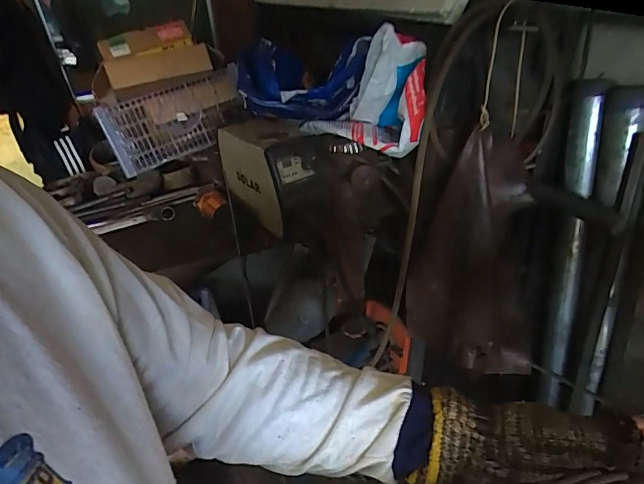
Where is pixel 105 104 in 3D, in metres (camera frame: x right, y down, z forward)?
(-0.596, -0.379, 1.155)

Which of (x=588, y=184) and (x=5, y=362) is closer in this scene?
(x=5, y=362)

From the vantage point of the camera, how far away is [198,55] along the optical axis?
1165 mm

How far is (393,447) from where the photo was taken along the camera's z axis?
1.021 ft

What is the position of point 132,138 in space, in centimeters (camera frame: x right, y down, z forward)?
(-54.0, -29.5, 119.1)

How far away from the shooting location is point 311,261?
3.703ft

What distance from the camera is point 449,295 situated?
1059mm

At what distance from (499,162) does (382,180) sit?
252mm

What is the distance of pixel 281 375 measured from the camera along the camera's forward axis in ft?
1.085

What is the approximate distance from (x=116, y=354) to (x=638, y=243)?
1.242 metres

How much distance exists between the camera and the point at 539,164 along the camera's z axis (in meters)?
1.285

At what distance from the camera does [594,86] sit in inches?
41.60

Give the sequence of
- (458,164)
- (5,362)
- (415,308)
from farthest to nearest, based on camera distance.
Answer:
(415,308) → (458,164) → (5,362)

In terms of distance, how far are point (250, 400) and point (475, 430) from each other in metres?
0.168

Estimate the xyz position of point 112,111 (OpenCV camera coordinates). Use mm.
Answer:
(-580, -360, 1158)

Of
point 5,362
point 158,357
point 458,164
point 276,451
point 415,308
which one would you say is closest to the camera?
point 5,362

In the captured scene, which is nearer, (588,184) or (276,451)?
(276,451)

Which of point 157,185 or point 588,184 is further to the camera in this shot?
point 157,185

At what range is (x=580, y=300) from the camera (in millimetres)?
1133

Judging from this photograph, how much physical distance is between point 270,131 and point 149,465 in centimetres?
87.3

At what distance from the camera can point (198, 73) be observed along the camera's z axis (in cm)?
118.0

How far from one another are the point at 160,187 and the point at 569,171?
1170mm

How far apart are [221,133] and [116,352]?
0.904m
